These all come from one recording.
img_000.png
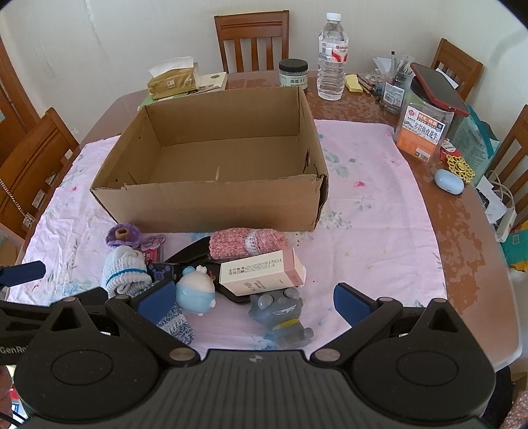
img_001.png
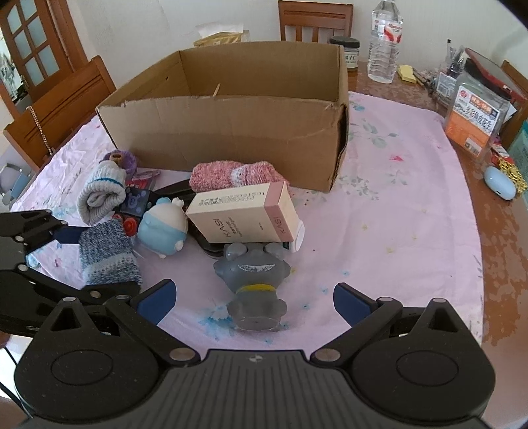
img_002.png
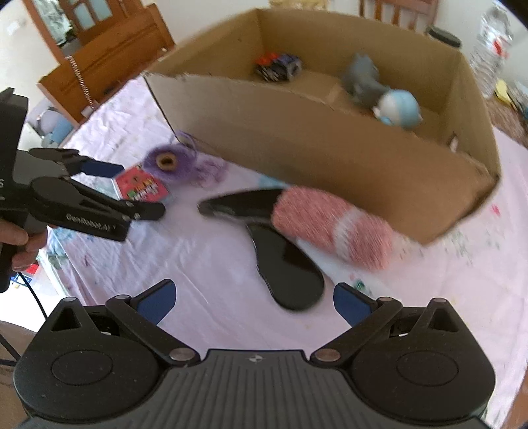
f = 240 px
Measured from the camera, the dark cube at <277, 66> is 28 cm away.
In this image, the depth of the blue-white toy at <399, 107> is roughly 20 cm.
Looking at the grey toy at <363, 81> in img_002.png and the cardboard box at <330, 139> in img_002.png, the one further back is the grey toy.
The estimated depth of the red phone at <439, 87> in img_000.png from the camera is 27 cm.
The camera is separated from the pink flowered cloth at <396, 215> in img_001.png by 22 cm.
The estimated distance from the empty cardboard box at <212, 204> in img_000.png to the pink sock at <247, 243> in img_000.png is 6 cm.
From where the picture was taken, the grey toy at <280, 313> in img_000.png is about 23 cm away.
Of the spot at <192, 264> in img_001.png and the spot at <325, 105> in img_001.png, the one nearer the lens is the spot at <325, 105> in img_001.png.
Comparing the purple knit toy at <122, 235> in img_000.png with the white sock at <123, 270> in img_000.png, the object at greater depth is the purple knit toy.
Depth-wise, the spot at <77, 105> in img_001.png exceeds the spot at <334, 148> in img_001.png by 33 cm.
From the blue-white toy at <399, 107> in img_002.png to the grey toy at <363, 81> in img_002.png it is 5 cm.
